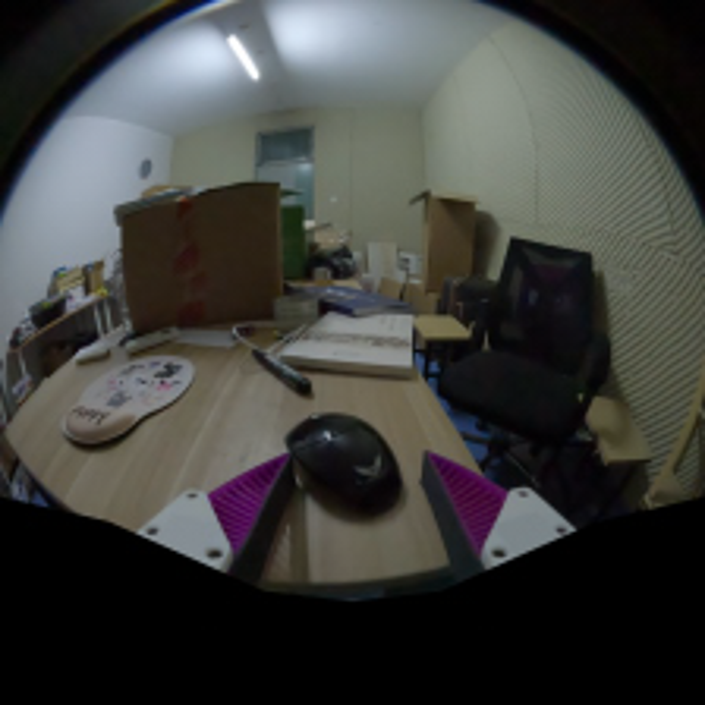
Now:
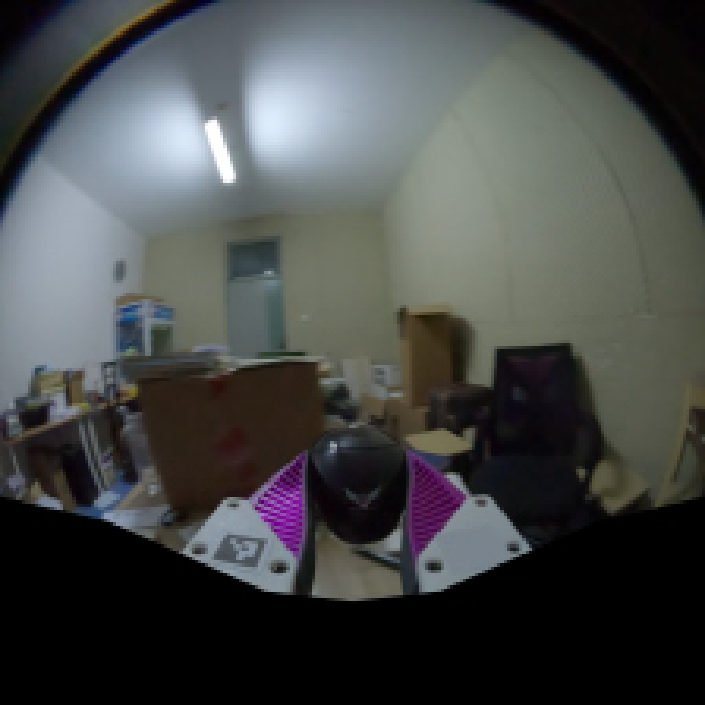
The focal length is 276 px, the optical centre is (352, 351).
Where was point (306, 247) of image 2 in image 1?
[340, 134]
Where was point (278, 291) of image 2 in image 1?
[310, 174]
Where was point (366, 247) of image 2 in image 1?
[403, 139]
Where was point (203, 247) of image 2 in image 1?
[233, 137]
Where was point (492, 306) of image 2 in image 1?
[518, 204]
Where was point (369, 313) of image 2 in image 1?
[401, 201]
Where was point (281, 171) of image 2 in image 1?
[313, 68]
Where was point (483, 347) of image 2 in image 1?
[505, 244]
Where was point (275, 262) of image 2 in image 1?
[308, 148]
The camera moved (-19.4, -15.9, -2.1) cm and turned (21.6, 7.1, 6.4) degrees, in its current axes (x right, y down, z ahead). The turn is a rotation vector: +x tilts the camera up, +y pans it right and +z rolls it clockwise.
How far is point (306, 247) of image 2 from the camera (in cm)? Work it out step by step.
Match in image 1: (340, 134)
Lens distortion: too large to triangulate
Depth by eye ≈ 390.6 cm
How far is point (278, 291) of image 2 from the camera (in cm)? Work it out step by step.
Match in image 1: (310, 174)
Lens distortion: too large to triangulate
Depth by eye ≈ 384.4 cm
